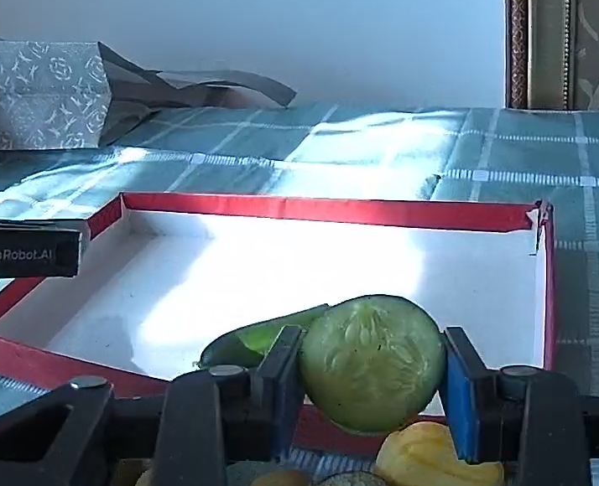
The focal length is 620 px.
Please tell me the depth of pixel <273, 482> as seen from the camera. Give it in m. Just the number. 0.238
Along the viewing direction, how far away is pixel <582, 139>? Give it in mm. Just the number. 558
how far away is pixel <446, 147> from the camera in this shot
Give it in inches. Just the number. 22.9
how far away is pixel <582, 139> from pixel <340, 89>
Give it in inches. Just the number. 14.9
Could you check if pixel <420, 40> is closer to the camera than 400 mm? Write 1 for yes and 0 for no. 0
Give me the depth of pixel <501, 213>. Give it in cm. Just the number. 39.1
